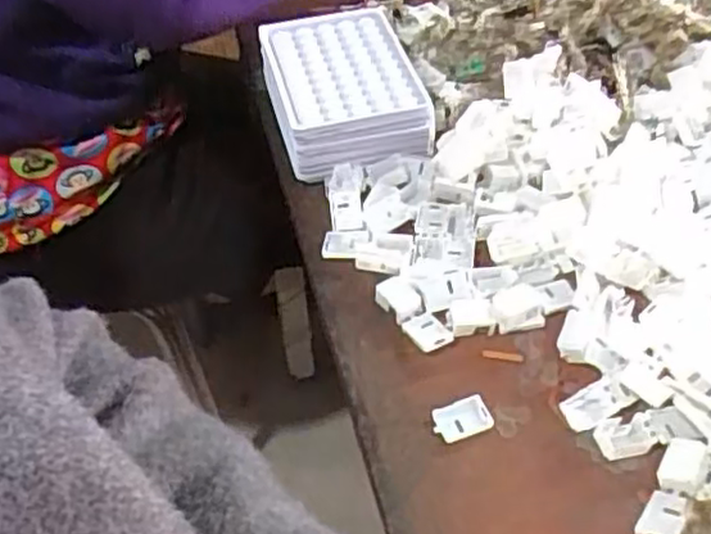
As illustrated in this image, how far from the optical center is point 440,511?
0.389m

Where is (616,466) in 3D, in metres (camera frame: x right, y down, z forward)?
(0.130, 0.099, 0.398)

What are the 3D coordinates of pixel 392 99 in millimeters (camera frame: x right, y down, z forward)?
(25, -113, 542)

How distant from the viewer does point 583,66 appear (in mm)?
588

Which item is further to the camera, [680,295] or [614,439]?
[680,295]

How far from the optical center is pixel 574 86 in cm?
55.3

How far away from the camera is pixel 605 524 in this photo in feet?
1.244

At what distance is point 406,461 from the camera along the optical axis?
40.7 cm

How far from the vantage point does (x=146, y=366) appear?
0.352 meters

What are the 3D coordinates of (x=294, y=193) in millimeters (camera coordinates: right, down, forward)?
(-41, -50, 541)

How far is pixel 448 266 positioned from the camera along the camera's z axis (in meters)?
0.482

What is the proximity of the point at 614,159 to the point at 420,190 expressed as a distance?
0.126 metres

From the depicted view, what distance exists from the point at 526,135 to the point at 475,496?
253mm

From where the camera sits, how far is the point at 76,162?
725 mm

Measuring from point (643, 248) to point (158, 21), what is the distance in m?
0.389

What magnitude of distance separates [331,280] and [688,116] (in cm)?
27.7

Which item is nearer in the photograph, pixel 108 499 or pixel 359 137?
pixel 108 499

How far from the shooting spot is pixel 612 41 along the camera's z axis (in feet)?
2.000

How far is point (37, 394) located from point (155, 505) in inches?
1.83

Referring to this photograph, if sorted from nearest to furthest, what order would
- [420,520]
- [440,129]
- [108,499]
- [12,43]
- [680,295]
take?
[108,499] → [420,520] → [680,295] → [440,129] → [12,43]

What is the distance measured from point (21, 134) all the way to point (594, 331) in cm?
52.8

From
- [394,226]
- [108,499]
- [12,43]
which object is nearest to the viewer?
[108,499]

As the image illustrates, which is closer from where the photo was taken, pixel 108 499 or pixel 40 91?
pixel 108 499
